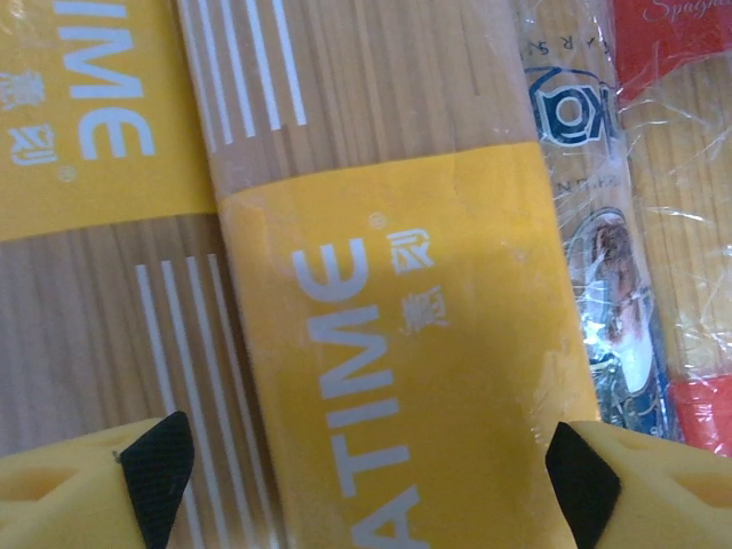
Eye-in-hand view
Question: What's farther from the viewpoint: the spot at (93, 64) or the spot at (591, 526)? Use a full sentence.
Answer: Of the spot at (93, 64) and the spot at (591, 526), the one with the larger depth is the spot at (93, 64).

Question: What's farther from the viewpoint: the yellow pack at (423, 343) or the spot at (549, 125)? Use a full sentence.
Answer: Of the yellow pack at (423, 343) and the spot at (549, 125), the one with the larger depth is the spot at (549, 125).

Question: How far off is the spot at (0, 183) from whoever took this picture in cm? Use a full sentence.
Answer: The distance between the lens and the spot at (0, 183) is 10.0 cm.

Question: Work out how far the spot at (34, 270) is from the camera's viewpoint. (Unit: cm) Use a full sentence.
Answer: As far as I can tell, the spot at (34, 270) is 10.1 cm from the camera.

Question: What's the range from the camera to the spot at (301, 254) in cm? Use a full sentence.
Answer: From the lens, the spot at (301, 254) is about 9.6 cm away.

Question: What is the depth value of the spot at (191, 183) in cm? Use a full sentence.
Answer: From the viewpoint of this photo, the spot at (191, 183) is 11.3 cm away.

